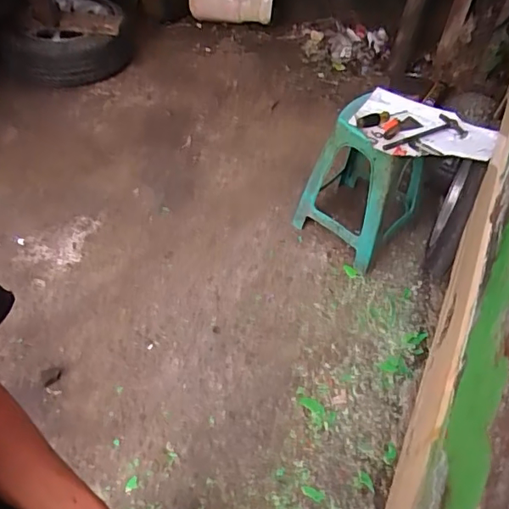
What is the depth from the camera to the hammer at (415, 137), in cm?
146.4
